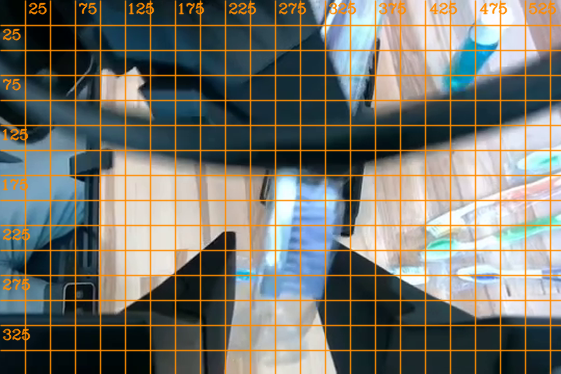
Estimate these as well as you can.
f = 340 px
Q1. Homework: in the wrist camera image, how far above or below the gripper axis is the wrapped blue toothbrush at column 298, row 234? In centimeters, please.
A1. up: 0.9cm

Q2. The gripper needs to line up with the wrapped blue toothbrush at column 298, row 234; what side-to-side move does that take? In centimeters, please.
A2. right: 0.6cm

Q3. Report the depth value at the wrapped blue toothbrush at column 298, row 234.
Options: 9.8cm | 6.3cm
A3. 9.8cm

